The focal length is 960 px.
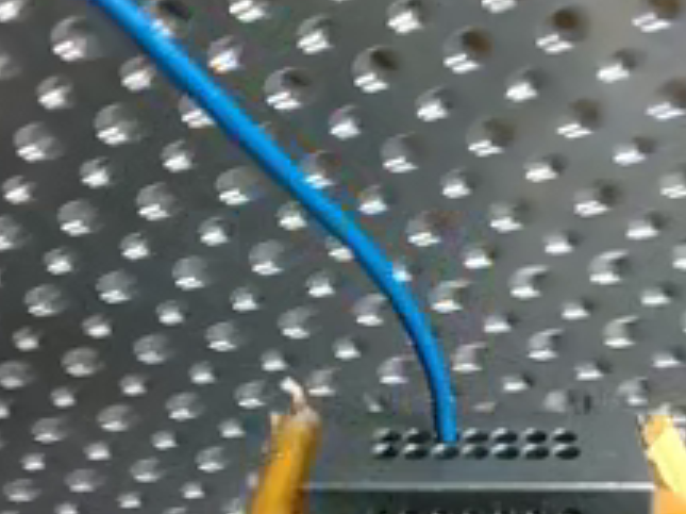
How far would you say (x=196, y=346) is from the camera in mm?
257

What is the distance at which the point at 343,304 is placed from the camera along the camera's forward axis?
0.244 metres

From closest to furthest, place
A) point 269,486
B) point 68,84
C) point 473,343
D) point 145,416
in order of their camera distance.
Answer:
point 269,486, point 68,84, point 473,343, point 145,416

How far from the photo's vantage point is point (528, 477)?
0.119m

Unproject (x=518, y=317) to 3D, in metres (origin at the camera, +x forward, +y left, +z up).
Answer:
(0.239, -0.044, -0.015)

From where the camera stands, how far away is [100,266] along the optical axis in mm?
247

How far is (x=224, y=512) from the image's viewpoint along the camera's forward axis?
11.41 inches

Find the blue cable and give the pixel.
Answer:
[260, 151]

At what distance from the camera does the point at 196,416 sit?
27.1cm

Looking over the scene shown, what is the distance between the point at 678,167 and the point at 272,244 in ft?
0.322

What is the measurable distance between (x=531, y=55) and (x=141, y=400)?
0.141m

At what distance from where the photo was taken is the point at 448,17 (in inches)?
7.96

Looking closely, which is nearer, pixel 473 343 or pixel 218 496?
pixel 473 343

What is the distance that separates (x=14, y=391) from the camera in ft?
0.894

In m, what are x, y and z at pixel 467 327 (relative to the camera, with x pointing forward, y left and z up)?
(0.243, -0.032, -0.018)

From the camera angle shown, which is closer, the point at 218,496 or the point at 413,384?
the point at 413,384

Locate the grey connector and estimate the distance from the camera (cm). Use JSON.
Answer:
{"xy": [483, 509], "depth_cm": 11.9}

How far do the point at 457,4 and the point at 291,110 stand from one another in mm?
43
